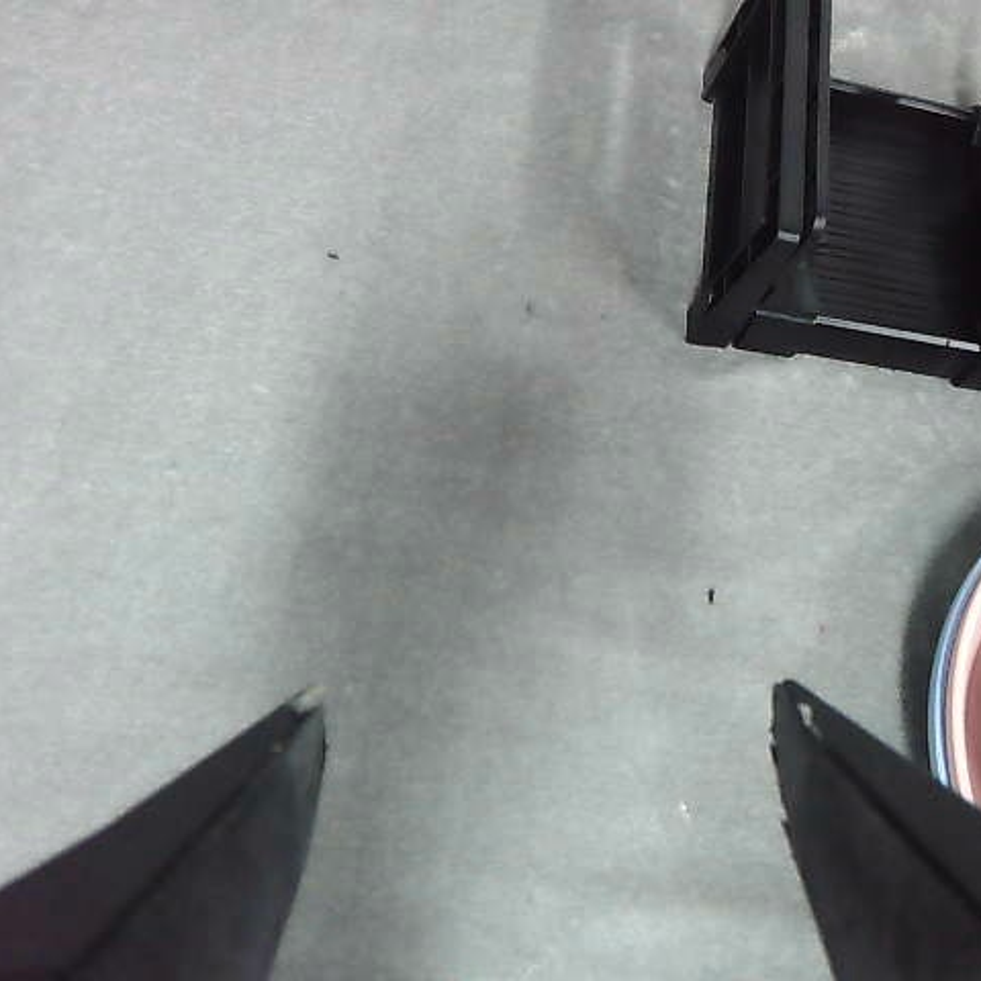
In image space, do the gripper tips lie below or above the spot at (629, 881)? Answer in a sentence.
In the picture, the gripper tips are above the spot at (629, 881).
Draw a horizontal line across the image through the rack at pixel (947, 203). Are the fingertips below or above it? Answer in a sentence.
In the image, the fingertips are below the rack at pixel (947, 203).
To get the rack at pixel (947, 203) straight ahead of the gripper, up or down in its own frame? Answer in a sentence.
In the gripper's frame, pointing straight at the rack at pixel (947, 203) requires the gripper to move up.
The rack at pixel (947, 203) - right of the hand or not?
yes
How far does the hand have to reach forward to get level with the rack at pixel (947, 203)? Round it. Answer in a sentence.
To be level with the rack at pixel (947, 203), the gripper must still advance 12 in.
